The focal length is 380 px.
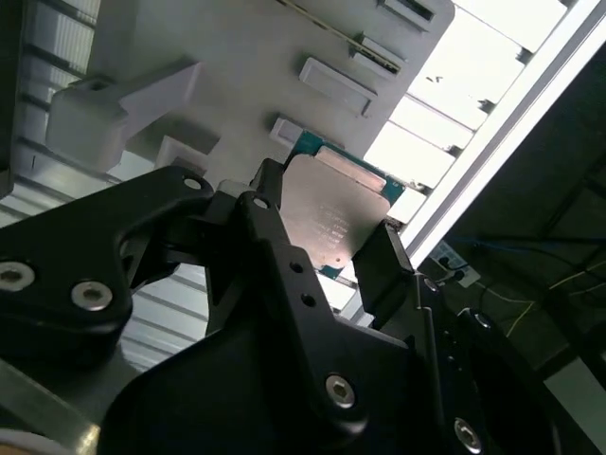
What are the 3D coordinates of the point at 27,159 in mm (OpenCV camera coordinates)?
(-240, -58, 325)

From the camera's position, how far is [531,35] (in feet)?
0.847

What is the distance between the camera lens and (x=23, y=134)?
313mm

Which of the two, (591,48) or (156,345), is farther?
(156,345)

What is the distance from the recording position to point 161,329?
425mm

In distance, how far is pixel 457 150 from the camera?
0.999ft

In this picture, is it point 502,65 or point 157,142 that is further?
point 157,142

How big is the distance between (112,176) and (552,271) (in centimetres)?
145.6

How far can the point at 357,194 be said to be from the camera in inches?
5.52

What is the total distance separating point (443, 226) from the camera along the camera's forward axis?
338mm

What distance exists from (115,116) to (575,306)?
67.03 inches

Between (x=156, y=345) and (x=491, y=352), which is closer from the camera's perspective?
(x=491, y=352)

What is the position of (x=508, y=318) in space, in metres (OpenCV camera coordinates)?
(0.817, 0.368, 1.464)

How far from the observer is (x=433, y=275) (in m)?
1.369

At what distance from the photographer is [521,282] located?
4.415ft

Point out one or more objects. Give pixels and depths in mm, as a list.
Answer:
- cpu (333,212): 144 mm

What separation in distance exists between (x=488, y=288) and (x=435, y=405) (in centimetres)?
148.8

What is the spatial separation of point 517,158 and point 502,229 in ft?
0.811
